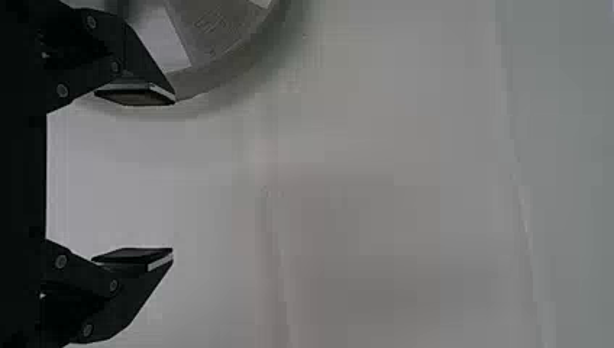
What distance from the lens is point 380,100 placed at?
0.328 metres

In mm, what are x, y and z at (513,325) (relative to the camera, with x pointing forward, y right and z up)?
(332, 220, -159)

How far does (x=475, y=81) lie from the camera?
35.6 centimetres

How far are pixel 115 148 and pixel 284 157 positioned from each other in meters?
0.150

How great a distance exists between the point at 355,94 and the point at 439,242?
0.176 metres

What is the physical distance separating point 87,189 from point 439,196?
1.092 ft

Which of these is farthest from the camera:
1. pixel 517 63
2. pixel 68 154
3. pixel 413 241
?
pixel 517 63

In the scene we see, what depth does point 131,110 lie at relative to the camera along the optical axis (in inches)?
10.98

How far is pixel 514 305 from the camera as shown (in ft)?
1.097

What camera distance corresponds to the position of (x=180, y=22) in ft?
0.922

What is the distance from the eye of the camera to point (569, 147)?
1.228 ft

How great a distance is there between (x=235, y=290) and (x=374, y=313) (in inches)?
5.27

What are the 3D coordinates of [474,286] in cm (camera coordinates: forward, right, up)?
(32.6, 17.4, -11.5)

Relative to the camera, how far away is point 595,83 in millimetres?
397

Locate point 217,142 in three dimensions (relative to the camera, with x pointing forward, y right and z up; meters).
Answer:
(0.290, -0.084, 0.032)

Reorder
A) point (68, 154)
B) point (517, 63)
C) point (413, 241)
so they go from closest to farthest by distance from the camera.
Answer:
point (68, 154), point (413, 241), point (517, 63)

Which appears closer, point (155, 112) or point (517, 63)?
point (155, 112)

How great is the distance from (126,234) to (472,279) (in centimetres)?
33.9

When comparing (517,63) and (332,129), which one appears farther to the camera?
(517,63)

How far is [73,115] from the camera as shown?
0.270 metres

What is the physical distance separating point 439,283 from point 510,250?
0.312ft

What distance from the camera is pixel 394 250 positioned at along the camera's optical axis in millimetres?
311

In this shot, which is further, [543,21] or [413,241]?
[543,21]
